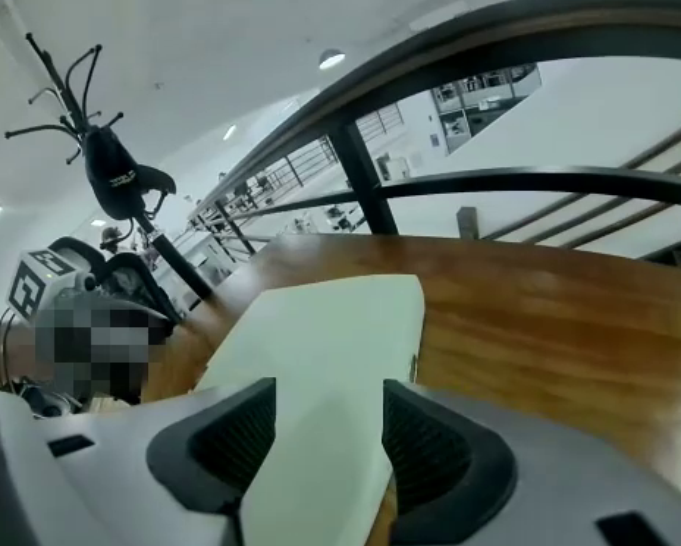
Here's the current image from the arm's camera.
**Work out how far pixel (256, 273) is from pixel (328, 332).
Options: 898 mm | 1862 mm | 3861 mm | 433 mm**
433 mm

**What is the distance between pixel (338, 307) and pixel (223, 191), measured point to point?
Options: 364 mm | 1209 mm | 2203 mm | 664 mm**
1209 mm

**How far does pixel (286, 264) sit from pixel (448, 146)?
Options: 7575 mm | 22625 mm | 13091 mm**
7575 mm

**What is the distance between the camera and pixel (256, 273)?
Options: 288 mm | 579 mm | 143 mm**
579 mm

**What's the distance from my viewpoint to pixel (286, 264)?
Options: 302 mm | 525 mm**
525 mm

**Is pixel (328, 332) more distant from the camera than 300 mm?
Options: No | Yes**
No

